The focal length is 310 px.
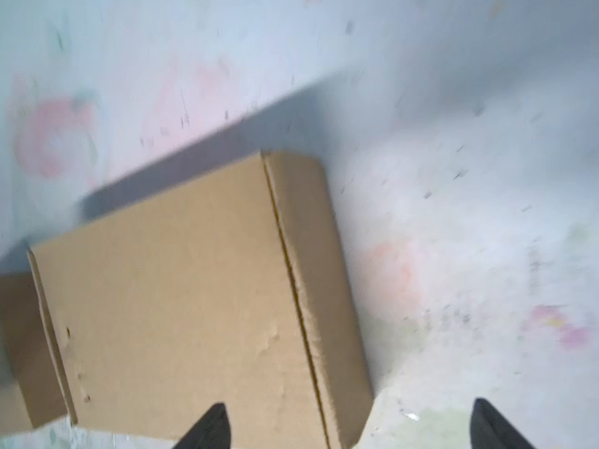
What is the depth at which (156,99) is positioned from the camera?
0.961 feet

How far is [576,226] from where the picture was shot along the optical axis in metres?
0.14

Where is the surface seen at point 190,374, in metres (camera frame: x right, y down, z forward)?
(-0.072, 0.096, 0.223)

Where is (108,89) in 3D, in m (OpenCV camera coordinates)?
(-0.173, -0.116, 0.326)

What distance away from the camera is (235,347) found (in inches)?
7.80

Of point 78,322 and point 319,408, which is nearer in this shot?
point 319,408

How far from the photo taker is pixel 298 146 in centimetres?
22.1

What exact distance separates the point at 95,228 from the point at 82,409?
164mm

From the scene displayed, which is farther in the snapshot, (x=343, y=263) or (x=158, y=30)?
(x=158, y=30)

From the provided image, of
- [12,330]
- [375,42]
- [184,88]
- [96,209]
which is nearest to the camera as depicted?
[375,42]

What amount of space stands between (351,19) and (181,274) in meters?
0.18

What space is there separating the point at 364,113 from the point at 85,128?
0.30 meters

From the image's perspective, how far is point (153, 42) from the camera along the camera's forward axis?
0.29 m

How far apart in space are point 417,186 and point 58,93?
14.99 inches

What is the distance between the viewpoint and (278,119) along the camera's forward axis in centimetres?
22.9

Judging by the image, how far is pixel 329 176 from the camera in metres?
0.21

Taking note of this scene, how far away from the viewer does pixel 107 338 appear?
0.896ft

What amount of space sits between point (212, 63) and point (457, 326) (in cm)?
24.7

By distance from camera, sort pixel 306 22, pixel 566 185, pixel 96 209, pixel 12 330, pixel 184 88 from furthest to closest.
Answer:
pixel 12 330 → pixel 96 209 → pixel 184 88 → pixel 306 22 → pixel 566 185

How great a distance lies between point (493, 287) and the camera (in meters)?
0.16

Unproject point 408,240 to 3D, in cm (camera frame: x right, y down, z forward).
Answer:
(6.8, 1.0, 18.5)

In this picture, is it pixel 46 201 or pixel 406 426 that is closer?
pixel 406 426
